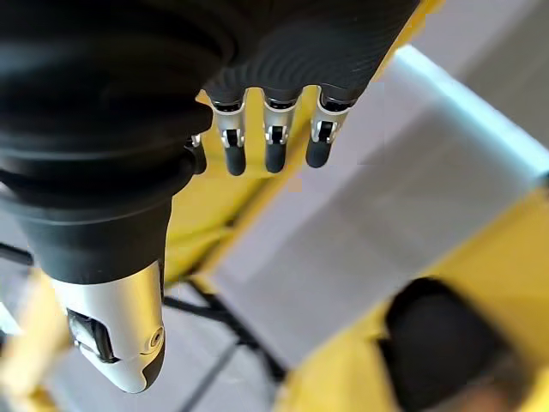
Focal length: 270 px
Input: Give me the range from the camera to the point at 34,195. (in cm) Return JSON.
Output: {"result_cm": 4.9}
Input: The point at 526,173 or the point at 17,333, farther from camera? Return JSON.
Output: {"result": "point at 526,173"}
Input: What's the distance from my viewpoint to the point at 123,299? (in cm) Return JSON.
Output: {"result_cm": 7.3}
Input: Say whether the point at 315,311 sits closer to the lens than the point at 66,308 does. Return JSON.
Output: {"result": false}
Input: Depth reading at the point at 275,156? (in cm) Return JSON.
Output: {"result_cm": 19.3}
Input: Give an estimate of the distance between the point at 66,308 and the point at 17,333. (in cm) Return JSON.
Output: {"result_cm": 31.9}
